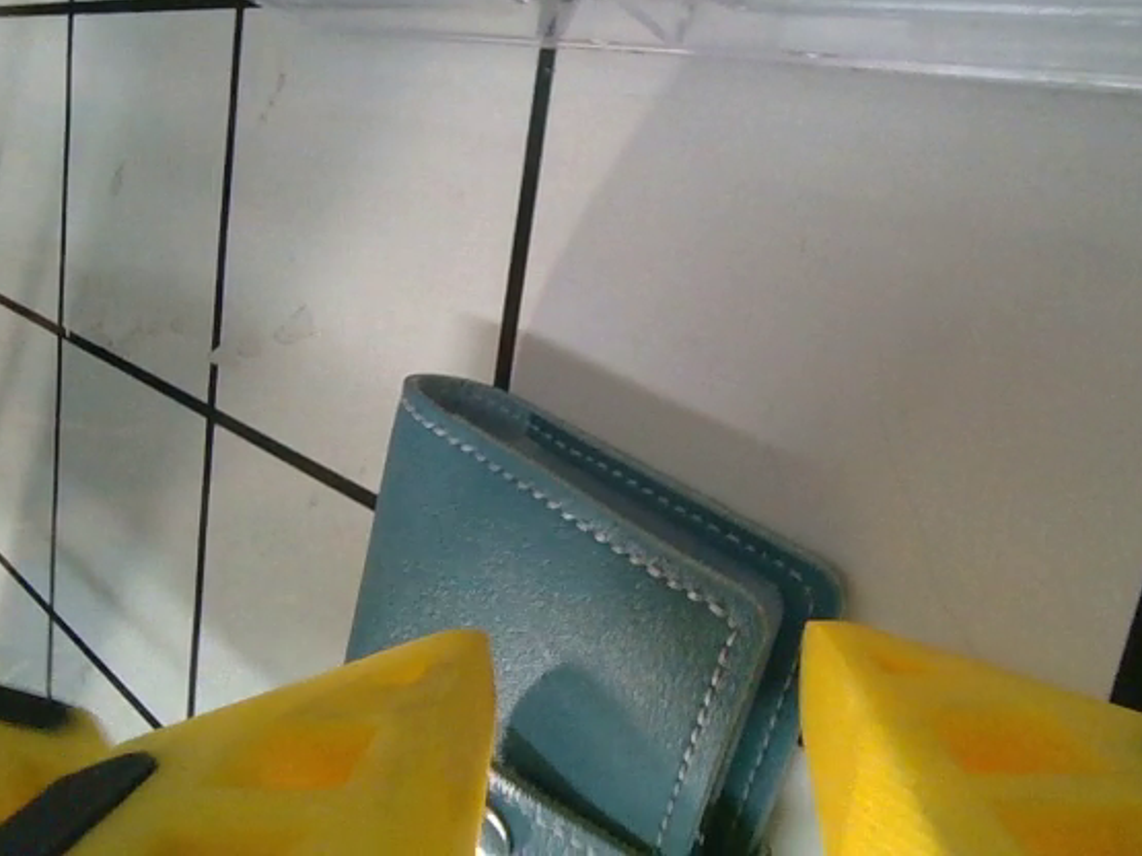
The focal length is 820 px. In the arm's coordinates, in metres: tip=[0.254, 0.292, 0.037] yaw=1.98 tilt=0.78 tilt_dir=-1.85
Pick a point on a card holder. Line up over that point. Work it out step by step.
Card holder: at (640, 614)
Going straight down, the gripper lands at: (678, 652)
Offset right in the picture ≈ -0.006 m
Offset up in the picture ≈ 0.004 m
Picture right, in the arm's axes = (cos(yaw), sin(yaw)) = (cos(1.98), sin(1.98)) = (-0.398, 0.917)
Picture up, in the arm's axes = (-sin(yaw), cos(yaw)) = (-0.917, -0.398)
Move = offset right × picture right + offset up × picture up = -0.006 × (-0.398, 0.917) + 0.004 × (-0.917, -0.398) = (-0.001, -0.007) m
Target = tip + move = (0.254, 0.292) + (-0.001, -0.007) = (0.253, 0.285) m
Distance to move = √((-0.001)² + (-0.007)²) = 0.007 m
Lined up to begin with (within 0.02 m)? 0.007 < 0.02, so yes
